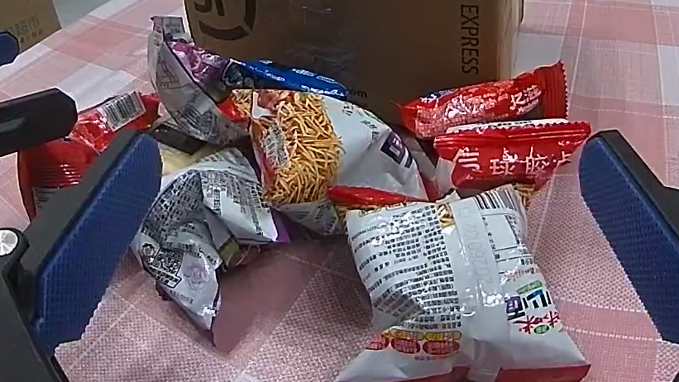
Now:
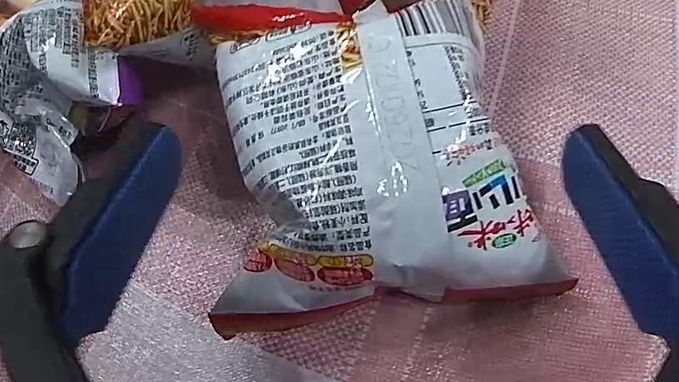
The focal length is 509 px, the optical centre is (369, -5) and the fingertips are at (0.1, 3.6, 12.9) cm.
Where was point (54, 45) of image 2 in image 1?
[226, 195]
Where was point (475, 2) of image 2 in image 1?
[522, 194]
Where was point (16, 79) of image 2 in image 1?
[178, 215]
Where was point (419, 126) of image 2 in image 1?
[491, 258]
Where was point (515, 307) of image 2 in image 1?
out of view
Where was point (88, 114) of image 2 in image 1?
[237, 249]
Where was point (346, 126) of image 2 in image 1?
[446, 258]
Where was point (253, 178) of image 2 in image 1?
[379, 290]
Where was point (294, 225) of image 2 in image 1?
[411, 313]
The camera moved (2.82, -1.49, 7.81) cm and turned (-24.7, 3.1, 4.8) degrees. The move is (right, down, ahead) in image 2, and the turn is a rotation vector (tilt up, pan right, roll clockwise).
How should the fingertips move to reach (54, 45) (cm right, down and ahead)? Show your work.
In image 1: (226, 195)
Lens distortion: too large to triangulate
Depth: about 13.4 cm
Right of the camera: about -9.7 cm
Down from the camera: about 1.5 cm
From the fingertips = (right, down, depth) - fingertips = (-9.7, 1.5, 13.4) - (0.1, 3.6, 12.9) = (-9.8, -2.1, 0.5) cm
Between the fingers? no
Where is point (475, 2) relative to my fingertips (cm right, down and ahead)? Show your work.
In image 1: (522, 194)
Lens distortion: too large to triangulate
Depth: about 15.3 cm
Right of the camera = (x - centre x) * depth / focal length = (475 - 369) * 15.3 / 509 = 3.2 cm
Down from the camera = (y - centre y) * depth / focal length = (2 - (-5)) * 15.3 / 509 = 0.2 cm
From the fingertips = (right, down, depth) - fingertips = (3.2, 0.2, 15.3) - (0.1, 3.6, 12.9) = (3.1, -3.4, 2.4) cm
Between the fingers? no
